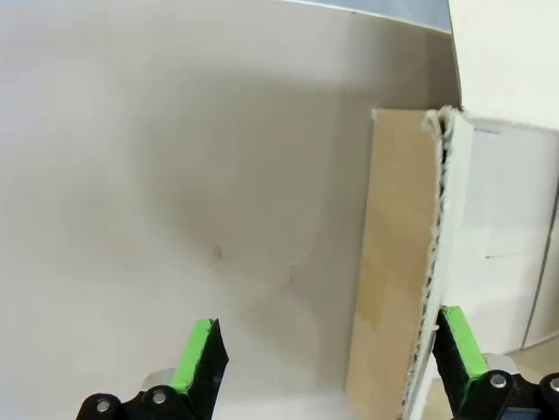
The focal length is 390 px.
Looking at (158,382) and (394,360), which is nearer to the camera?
(158,382)

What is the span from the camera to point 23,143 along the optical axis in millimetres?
219

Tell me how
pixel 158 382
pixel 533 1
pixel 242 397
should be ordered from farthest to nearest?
1. pixel 242 397
2. pixel 533 1
3. pixel 158 382

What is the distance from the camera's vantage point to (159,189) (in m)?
0.248

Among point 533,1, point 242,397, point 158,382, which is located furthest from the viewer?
point 242,397

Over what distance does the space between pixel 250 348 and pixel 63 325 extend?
0.146 metres

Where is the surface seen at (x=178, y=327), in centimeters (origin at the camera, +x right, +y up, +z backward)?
(-7.5, -8.7, -27.5)

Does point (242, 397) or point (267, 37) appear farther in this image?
point (242, 397)

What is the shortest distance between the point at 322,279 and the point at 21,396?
280mm

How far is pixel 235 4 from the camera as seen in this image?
0.229m

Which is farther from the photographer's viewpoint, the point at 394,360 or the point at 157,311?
the point at 157,311

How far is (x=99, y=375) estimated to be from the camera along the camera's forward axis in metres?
0.269

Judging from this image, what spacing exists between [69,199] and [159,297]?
0.304 feet

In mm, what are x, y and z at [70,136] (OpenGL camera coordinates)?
(-136, 47, -226)

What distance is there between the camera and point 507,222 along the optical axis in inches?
12.69

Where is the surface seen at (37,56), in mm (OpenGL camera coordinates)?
(-159, 99, -208)

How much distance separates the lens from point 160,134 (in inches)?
9.42

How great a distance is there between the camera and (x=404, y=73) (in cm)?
26.6

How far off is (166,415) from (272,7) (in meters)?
0.238

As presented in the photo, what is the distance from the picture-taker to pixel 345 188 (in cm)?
27.8

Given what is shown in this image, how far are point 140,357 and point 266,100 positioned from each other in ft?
0.690

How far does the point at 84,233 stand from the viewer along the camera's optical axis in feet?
0.796

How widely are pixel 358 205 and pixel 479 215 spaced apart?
119 millimetres
